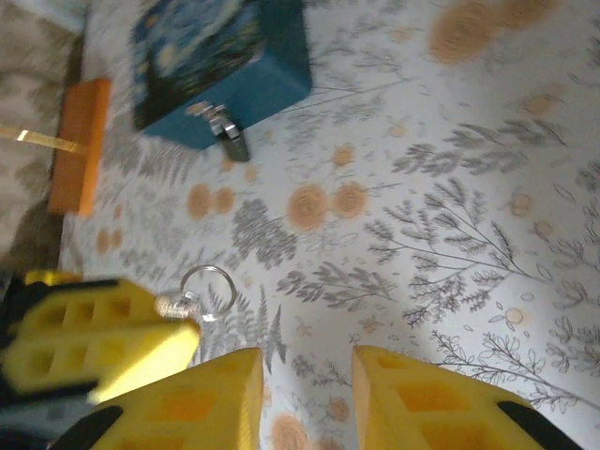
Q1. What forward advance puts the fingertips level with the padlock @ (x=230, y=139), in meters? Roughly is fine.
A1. approximately 0.28 m

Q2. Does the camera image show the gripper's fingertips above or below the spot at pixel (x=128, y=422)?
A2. above

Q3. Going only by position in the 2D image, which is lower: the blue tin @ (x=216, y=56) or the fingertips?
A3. the fingertips

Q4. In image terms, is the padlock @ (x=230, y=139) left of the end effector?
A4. yes

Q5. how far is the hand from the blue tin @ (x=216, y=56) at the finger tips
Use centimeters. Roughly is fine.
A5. approximately 27 cm

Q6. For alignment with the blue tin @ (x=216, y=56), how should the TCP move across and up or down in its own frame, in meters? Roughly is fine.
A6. left by 0.07 m and up by 0.07 m

